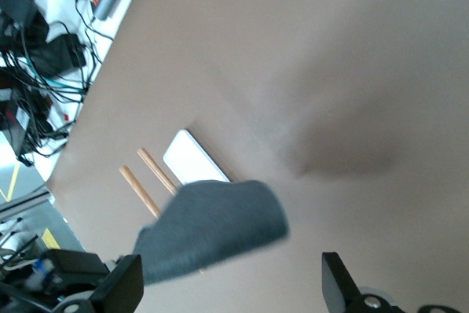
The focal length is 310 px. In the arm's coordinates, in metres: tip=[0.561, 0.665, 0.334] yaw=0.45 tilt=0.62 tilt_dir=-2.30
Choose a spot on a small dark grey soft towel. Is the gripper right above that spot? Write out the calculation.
Small dark grey soft towel: at (215, 221)
Where the gripper would land: (372, 121)
Offset right in the image ≈ -0.069 m
Offset up in the image ≈ -0.039 m
Image right, in the arm's axes = (cos(yaw), sin(yaw)) = (cos(0.45), sin(0.45)) = (0.900, 0.435)
Image up, in the arm's axes = (-sin(yaw), cos(yaw)) = (-0.435, 0.900)
Move = offset right * image right + offset up * image up = -0.069 * (0.900, 0.435) + (-0.039) * (-0.435, 0.900) = (-0.045, -0.065) m
Target = tip + move = (0.561, 0.665) + (-0.045, -0.065) = (0.516, 0.600) m
Distance to move = sqrt((-0.045)^2 + (-0.065)^2) = 0.079 m
Lined up (within 0.02 m)? 0.079 >= 0.02, so no
